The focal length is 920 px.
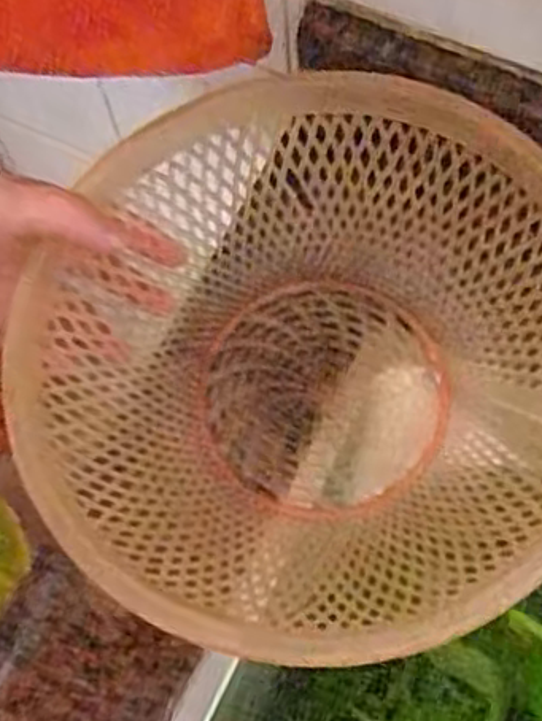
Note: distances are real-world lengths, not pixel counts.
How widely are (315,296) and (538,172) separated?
5.08 inches

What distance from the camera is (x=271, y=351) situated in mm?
467

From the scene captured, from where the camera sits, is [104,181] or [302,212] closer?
[104,181]

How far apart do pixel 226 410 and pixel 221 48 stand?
0.179m

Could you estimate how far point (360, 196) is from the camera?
1.523 ft

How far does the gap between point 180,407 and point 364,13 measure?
0.214 metres

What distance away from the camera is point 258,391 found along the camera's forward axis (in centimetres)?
46.2

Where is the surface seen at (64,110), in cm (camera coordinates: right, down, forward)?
(-15.3, -18.6, 68.2)

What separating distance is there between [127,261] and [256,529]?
14.3 cm

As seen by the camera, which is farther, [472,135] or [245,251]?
[245,251]

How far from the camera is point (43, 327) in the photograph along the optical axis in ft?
1.340

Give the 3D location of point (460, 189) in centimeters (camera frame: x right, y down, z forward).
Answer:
(9.1, -8.2, 43.9)

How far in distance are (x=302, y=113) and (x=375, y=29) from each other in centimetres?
5.9

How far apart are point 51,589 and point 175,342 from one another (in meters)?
0.132

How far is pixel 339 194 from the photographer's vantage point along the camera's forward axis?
1.527ft

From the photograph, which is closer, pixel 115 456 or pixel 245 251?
pixel 115 456

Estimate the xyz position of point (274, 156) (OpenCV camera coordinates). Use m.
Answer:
(0.002, -0.101, 0.454)

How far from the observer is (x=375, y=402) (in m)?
0.454

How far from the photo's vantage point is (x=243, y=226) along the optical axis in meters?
0.471

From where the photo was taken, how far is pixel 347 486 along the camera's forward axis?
0.438 m

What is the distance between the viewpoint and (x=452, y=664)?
49.3 cm
